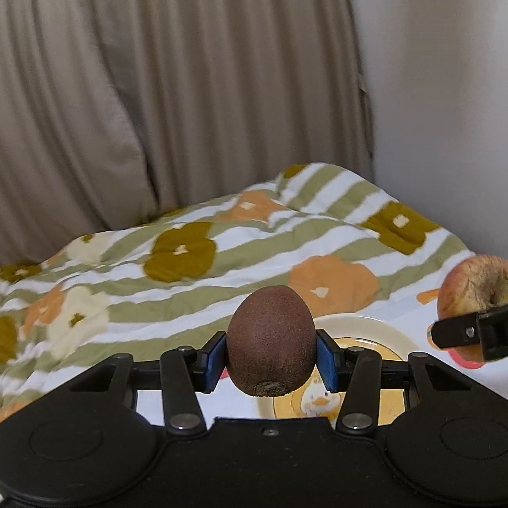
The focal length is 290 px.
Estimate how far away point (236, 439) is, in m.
0.06
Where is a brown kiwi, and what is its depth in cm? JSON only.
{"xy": [271, 332], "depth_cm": 13.2}
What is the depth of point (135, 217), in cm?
108.4
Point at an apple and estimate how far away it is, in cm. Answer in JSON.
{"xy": [484, 281], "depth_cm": 14.1}
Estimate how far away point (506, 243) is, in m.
0.72
